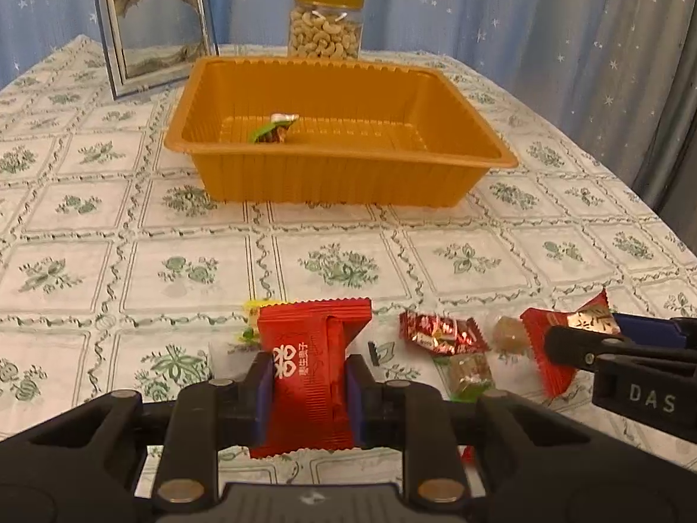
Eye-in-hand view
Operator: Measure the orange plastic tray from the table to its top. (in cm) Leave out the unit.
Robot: 6
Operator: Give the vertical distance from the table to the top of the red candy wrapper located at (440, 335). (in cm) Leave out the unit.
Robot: 2
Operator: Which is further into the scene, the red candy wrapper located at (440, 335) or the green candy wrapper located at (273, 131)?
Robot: green candy wrapper
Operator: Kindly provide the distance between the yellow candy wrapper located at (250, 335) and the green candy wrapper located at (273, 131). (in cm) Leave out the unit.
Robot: 22
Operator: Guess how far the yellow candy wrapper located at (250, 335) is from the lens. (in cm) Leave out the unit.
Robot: 25
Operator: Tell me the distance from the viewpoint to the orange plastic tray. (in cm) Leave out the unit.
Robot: 46
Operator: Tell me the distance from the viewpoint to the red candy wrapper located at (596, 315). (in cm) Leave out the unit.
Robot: 20
